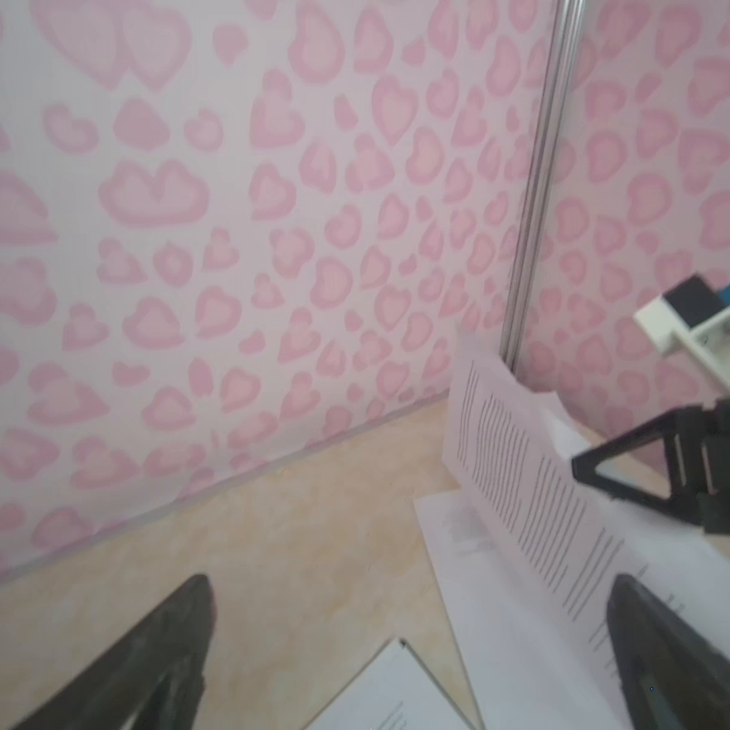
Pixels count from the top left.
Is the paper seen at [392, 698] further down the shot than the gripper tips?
Yes.

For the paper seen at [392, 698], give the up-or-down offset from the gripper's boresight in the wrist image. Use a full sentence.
Measured in the wrist cam image, the paper seen at [392, 698]'s vertical distance from the end effector's aim line is 347 mm down.

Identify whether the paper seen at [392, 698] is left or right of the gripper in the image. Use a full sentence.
With the gripper as reference, the paper seen at [392, 698] sits to the left.

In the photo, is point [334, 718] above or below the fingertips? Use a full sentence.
In the photo, point [334, 718] is below the fingertips.

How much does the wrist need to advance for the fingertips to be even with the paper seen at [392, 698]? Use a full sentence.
The approach depth from the fingertips to the paper seen at [392, 698] is about 152 mm.

